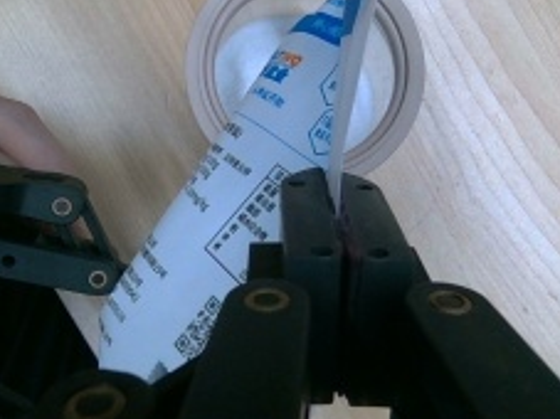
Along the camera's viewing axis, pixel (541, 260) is 274 mm out.
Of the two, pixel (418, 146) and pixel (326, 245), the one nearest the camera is pixel (326, 245).
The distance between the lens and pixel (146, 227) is 264 mm.
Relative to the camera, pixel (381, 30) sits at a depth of 177 mm.
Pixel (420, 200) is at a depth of 270 mm.
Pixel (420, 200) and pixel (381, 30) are 114 mm apart.
